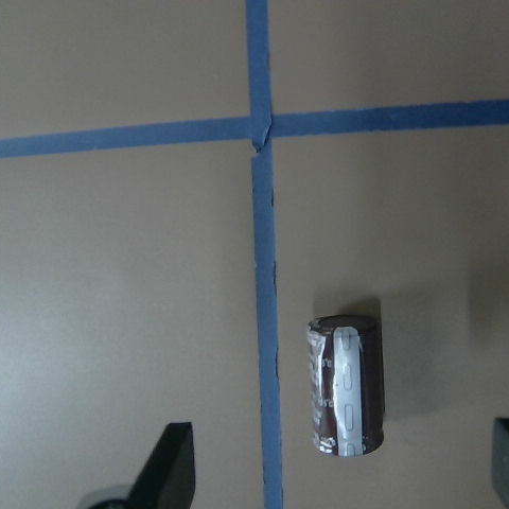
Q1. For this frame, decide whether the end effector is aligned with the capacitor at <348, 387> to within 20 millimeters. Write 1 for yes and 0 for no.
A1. 1

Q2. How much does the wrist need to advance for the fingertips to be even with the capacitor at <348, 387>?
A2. Looks like 32 millimeters.

